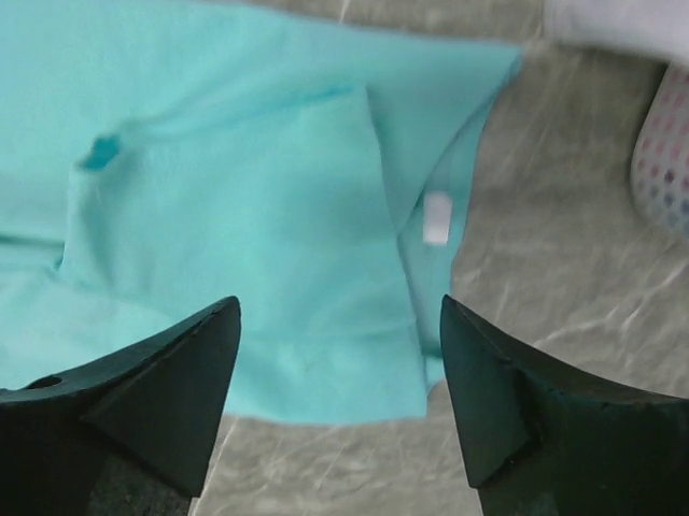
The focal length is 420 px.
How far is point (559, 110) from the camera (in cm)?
22.9
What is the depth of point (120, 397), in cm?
7.4
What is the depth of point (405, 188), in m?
0.234
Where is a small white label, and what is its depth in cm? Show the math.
Position in the image: (436, 218)
Edge pixels: (435, 245), (438, 192)
Apparent size = sqrt((438 - 435)^2 + (245 - 192)^2) = 53 px
Real size ≈ 3.1 cm
Depth = focal length * real size / apparent size = 420 * 3.1 / 53 = 24.6 cm
